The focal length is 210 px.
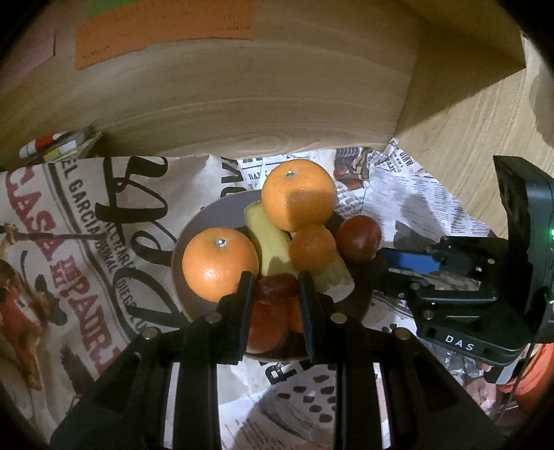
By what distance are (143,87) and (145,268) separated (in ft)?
0.65

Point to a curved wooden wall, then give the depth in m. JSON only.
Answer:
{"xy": [260, 87], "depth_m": 0.225}

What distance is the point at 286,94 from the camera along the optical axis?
0.25 meters

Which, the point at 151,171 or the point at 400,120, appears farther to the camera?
the point at 400,120

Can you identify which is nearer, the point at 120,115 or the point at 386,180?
the point at 120,115

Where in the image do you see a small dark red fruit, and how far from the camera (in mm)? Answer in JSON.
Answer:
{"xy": [277, 289], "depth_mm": 114}

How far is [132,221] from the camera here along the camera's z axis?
0.557 ft

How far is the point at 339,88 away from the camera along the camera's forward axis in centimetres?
26.4

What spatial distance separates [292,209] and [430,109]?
35.1 cm

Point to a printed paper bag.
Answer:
(69, 242)

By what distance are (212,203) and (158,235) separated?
7.2 centimetres

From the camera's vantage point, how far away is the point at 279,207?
0.17 meters

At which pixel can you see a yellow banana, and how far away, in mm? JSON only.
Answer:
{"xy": [267, 242], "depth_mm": 187}

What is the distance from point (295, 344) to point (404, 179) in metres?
0.38

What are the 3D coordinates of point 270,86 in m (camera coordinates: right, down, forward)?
(-0.009, -0.173, 0.229)

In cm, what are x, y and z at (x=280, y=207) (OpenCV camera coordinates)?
(0.3, -1.2, 16.9)

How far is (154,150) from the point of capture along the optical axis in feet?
0.73

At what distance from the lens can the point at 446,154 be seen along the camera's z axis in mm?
276

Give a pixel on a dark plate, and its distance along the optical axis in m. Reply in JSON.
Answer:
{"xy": [208, 218], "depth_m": 0.224}

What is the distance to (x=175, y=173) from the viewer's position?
196mm

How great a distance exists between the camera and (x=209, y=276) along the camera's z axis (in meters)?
0.14

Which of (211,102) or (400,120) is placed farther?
(400,120)
